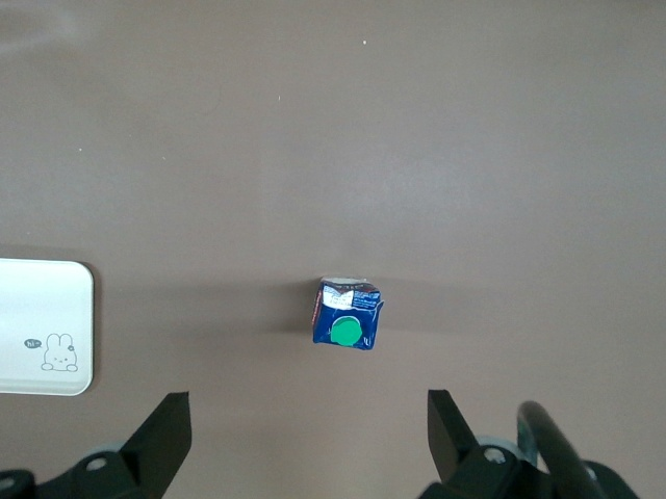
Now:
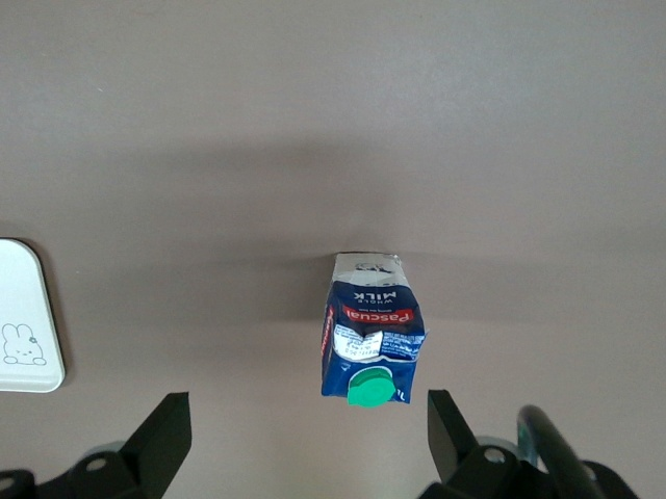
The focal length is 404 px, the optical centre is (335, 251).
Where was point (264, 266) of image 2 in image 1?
[268, 286]
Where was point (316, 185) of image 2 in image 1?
[309, 226]
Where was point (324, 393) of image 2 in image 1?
[315, 340]
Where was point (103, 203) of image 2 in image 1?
[151, 236]
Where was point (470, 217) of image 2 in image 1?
[417, 251]
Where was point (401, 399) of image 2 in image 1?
[366, 345]
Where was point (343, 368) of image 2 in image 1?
[329, 313]
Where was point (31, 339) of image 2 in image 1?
[70, 347]
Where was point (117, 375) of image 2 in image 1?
[136, 382]
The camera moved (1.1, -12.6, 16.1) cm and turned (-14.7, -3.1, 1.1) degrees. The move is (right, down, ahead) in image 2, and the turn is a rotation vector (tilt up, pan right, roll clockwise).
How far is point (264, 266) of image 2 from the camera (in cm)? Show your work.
Same point in image 1: (268, 286)
Lens distortion: small
With the camera's turn undone = (268, 286) rotated by (14.7, 3.1, -1.1) degrees = (289, 183)
Disparity in y = 183 − 266 = -83 px
Pixels from centre = 183 − 251 = -68 px
Depth = (focal length × move down − pixels from centre × move ahead) ÷ disparity = (404 × (-12.6) − (-68) × 16.1) ÷ (-83) = (-5090.4 − (-1094.8)) ÷ (-83) = -3995.6 ÷ (-83) = 48.1 cm
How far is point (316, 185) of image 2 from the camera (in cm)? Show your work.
Same point in image 1: (309, 226)
Lens distortion: small
With the camera's turn undone = (309, 226) rotated by (14.7, 3.1, -1.1) degrees = (329, 118)
Disparity in y = 118 − 185 = -67 px
Pixels from centre = 118 − 251 = -133 px
Depth = (focal length × move down − pixels from centre × move ahead) ÷ disparity = (404 × (-12.6) − (-133) × 16.1) ÷ (-67) = (-5090.4 − (-2141.3)) ÷ (-67) = -2949.1 ÷ (-67) = 44.0 cm
